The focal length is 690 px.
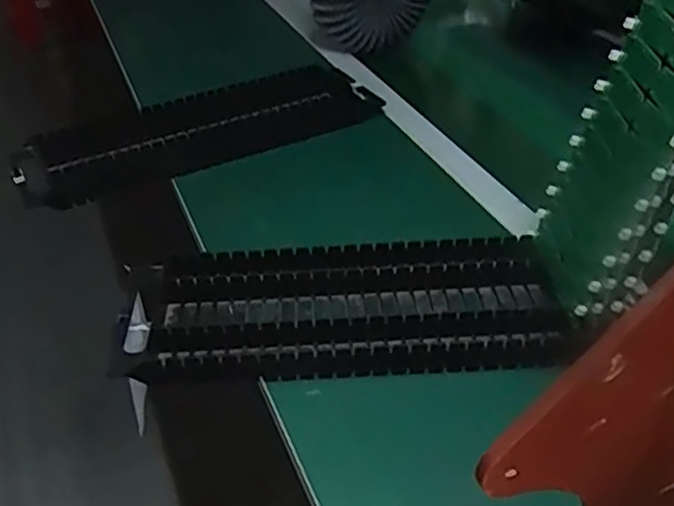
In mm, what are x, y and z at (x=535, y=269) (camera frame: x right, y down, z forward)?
(183, 15, 646)

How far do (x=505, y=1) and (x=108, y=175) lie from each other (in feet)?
3.506

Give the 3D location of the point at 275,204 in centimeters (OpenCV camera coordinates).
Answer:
(-8.1, -6.3, 90.9)

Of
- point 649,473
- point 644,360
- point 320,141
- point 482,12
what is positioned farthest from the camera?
point 482,12

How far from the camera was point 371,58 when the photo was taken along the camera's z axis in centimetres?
112.2

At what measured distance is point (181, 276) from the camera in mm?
636

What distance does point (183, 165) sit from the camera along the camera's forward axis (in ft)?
2.731

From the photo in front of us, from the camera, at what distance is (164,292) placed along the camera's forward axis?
62.9cm

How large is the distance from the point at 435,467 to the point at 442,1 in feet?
3.910

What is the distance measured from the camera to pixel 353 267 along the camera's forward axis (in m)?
0.642

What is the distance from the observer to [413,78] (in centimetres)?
121.1

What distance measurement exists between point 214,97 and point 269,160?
0.137m

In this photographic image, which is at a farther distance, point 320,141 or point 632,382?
point 320,141

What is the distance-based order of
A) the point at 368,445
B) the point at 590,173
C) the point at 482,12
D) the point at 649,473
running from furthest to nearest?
the point at 482,12 → the point at 590,173 → the point at 368,445 → the point at 649,473

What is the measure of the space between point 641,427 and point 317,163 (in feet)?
2.168

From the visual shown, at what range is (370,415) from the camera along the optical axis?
21.48 inches

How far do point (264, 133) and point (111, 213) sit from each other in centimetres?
25.8

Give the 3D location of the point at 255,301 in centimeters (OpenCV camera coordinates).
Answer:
(-7.5, 4.4, 63.4)

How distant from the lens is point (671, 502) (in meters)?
0.359

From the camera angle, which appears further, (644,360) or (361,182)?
(361,182)

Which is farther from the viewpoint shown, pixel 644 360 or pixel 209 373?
pixel 209 373

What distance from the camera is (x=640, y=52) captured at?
20.70 inches

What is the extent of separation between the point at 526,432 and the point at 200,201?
0.669 meters
